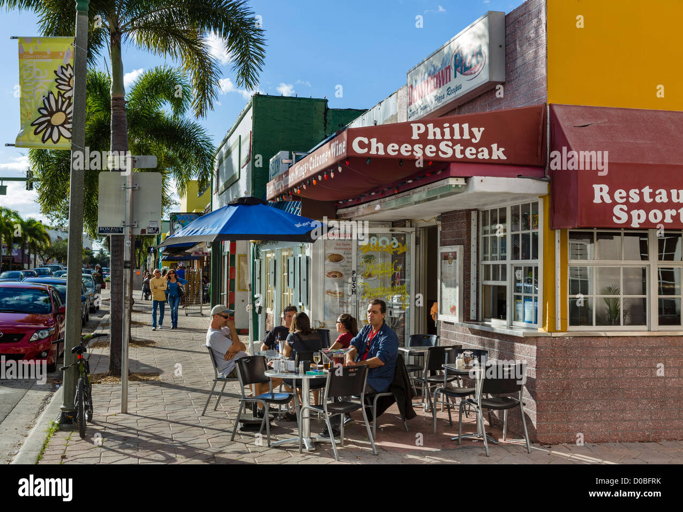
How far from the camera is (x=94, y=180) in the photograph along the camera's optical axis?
17.9 metres

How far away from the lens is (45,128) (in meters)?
7.79

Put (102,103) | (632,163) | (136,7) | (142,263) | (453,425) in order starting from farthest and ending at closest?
(142,263) → (102,103) → (136,7) → (453,425) → (632,163)

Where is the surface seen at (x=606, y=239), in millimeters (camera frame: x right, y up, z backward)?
(3031, 193, -7220)

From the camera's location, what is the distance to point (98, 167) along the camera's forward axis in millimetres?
17589

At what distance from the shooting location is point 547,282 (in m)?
6.97

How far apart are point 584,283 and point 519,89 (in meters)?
2.38

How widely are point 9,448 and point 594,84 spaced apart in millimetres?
7628

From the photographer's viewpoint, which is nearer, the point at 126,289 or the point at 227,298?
the point at 126,289

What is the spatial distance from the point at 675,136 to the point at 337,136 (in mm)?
3633

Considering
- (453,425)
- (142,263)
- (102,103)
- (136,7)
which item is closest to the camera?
(453,425)

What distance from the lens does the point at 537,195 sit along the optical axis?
23.0 ft

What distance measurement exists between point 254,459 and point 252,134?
11.4 m

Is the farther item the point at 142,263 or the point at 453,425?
the point at 142,263

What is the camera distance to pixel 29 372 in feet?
37.7

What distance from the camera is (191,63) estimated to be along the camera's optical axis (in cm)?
1312

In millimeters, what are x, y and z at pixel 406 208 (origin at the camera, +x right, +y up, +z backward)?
(896, 657, -8651)

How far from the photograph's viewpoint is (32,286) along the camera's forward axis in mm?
13270

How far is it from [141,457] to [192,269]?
3301 centimetres

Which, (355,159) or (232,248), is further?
(232,248)

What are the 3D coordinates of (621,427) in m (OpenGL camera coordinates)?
(3.13, -1.91, -7.05)

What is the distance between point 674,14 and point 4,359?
38.1 ft

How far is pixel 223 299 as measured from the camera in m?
23.0
